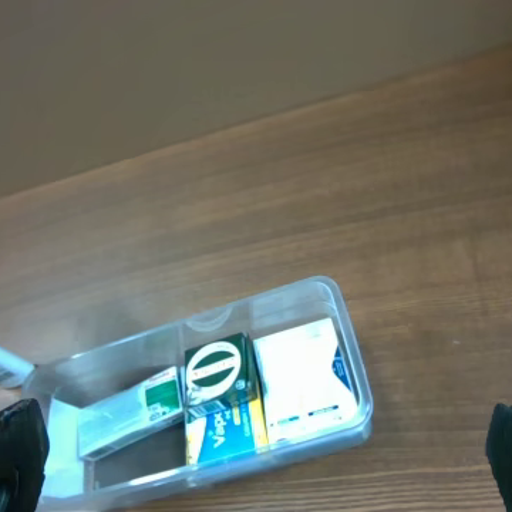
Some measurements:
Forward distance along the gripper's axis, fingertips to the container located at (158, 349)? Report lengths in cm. 31.6 cm ahead.
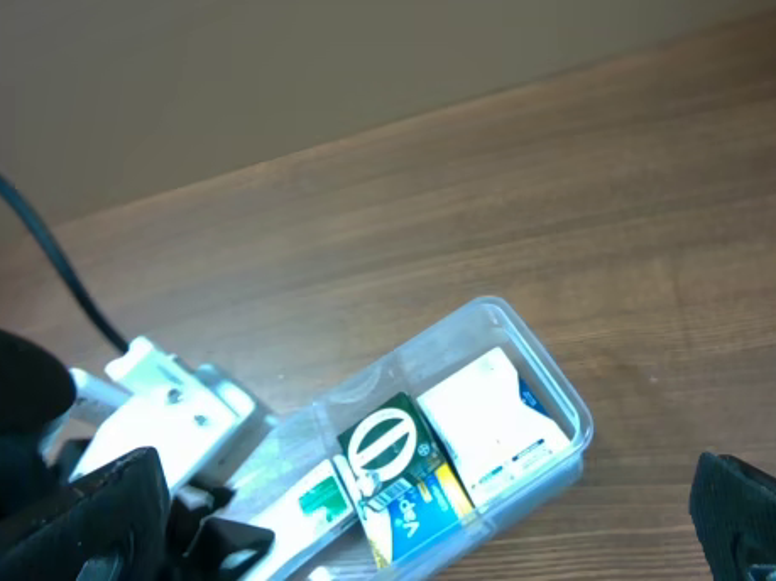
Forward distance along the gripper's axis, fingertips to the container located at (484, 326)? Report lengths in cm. 29.4 cm ahead.
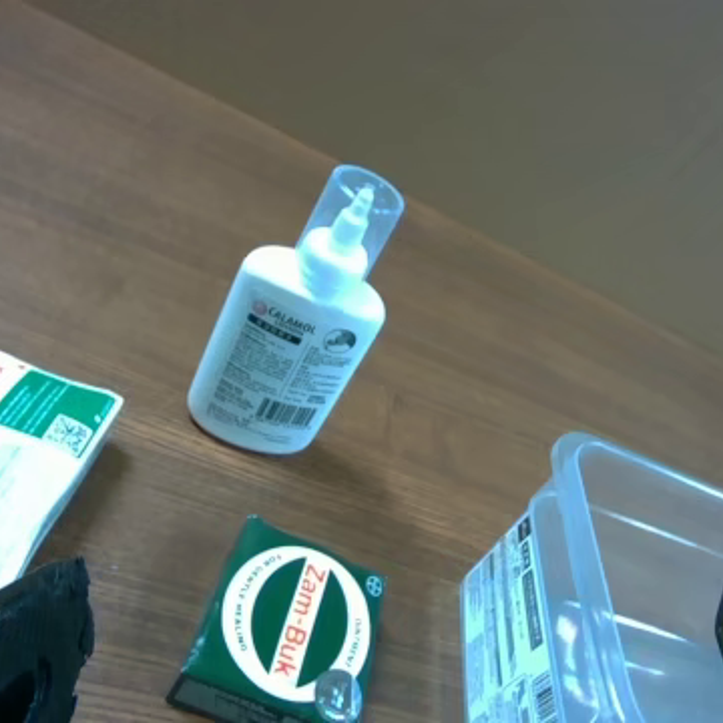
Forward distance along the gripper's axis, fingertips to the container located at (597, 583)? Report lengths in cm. 9.6 cm ahead.
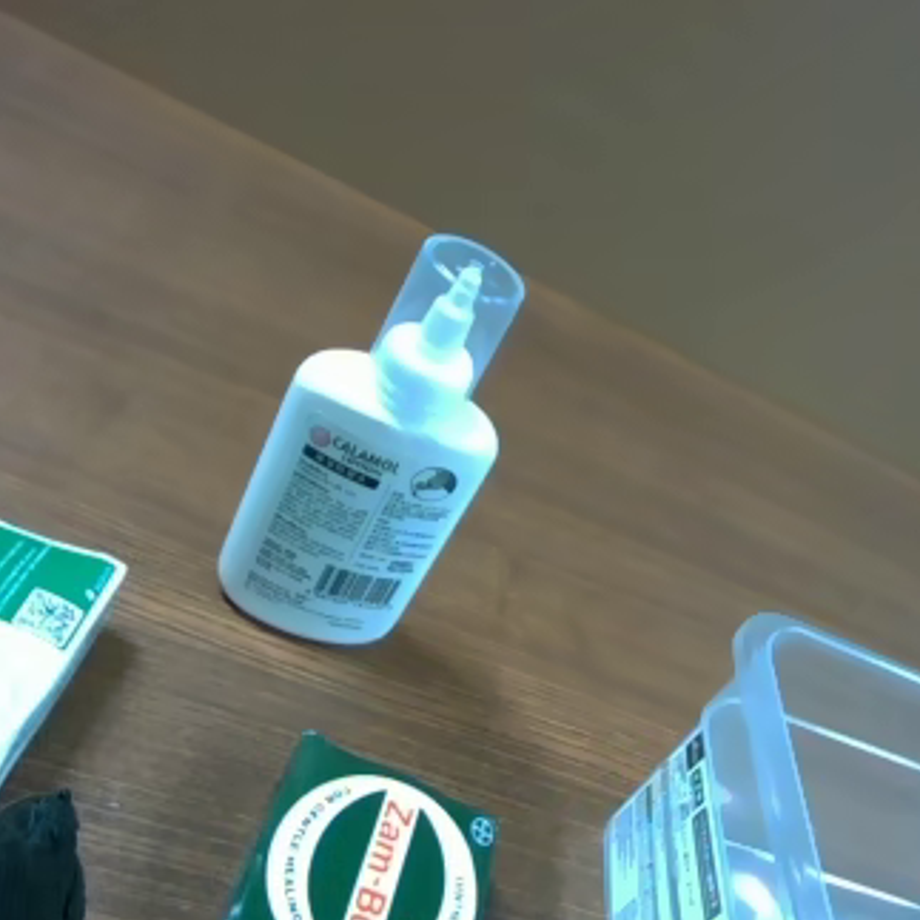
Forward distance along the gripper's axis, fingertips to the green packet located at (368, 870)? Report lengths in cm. 9.9 cm ahead.
